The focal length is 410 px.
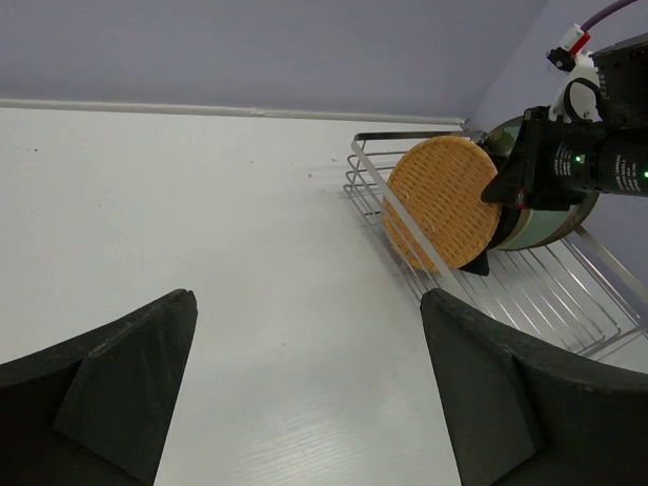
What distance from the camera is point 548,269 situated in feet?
2.335

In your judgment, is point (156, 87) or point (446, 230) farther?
point (156, 87)

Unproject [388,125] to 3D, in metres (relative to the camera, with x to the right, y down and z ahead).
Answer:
(0.136, -0.247, 0.872)

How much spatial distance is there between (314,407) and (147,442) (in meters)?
0.338

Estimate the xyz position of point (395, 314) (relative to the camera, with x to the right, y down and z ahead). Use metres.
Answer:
(0.093, 0.094, 0.540)

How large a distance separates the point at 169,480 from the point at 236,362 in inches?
4.80

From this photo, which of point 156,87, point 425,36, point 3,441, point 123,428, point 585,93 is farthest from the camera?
point 425,36

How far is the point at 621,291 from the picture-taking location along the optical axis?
73.9 cm

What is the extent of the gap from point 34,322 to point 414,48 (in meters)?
0.763

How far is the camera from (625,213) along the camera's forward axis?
0.745 meters

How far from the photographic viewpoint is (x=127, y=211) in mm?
513

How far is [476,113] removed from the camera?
1018 mm

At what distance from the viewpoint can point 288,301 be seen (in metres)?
0.501

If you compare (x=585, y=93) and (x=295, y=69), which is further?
(x=295, y=69)

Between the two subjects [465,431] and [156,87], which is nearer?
[465,431]

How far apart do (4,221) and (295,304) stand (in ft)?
1.104

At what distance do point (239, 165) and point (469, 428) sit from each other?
1.910 ft

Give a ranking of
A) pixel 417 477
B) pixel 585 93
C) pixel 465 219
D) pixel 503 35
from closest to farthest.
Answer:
pixel 585 93 → pixel 417 477 → pixel 465 219 → pixel 503 35

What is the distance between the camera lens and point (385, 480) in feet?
1.308

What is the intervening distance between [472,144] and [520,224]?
0.158 metres

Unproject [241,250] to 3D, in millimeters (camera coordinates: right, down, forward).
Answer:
(-106, 10, 529)

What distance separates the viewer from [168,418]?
0.408ft

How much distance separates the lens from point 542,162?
38.9cm
